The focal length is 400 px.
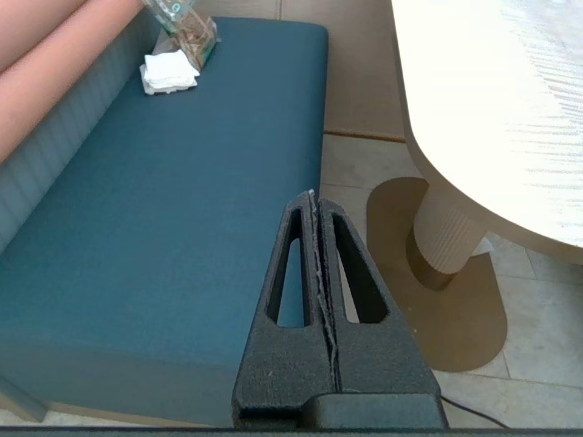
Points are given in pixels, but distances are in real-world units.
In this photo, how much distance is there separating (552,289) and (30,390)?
1.374 metres

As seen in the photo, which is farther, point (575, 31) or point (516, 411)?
point (516, 411)

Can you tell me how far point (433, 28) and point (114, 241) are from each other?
2.021ft

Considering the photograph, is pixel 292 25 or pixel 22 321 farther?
pixel 292 25

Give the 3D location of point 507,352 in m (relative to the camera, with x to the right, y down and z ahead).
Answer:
(0.576, 0.359, 1.068)

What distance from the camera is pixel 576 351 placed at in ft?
3.564

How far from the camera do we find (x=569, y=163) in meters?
0.413

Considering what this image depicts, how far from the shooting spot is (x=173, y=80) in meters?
0.967

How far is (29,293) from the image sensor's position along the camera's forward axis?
583mm

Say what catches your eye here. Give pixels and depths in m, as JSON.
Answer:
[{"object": "table pedestal", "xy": [448, 237], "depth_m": 0.960}]

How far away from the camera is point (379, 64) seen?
4.897 feet

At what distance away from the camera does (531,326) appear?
1123 millimetres

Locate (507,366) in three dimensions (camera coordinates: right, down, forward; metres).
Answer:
(0.561, 0.387, 1.042)

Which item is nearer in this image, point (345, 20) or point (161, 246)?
point (161, 246)

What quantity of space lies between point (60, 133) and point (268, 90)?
0.498 meters

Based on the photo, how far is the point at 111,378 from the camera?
0.624 metres

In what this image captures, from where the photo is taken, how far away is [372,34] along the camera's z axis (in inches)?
55.84

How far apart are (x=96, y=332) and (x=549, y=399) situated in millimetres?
1060
